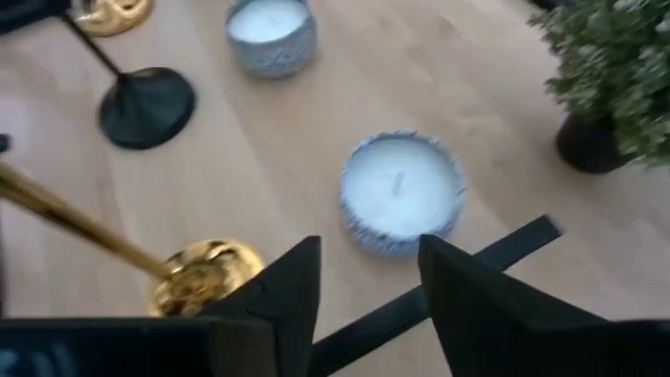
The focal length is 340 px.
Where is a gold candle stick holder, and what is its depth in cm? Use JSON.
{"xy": [106, 17], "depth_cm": 27.9}
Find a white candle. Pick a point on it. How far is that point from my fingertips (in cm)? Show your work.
Where the fingertips would meet: pixel (369, 248), depth ≈ 10.9 cm
White candle: pixel (266, 20), depth ≈ 23.1 cm
Ahead = object depth - fingertip depth = 23.1 - 10.9 = 12.2 cm
Right of the fingertips ≈ -5.8 cm
Down from the fingertips ≈ -13.5 cm
Total distance = sqrt(ahead^2 + right^2 + down^2) = sqrt(12.2^2 + (-5.8)^2 + (-13.5)^2) = 19.1 cm
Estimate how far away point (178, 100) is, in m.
0.231
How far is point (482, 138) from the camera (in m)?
0.378
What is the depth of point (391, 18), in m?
0.475
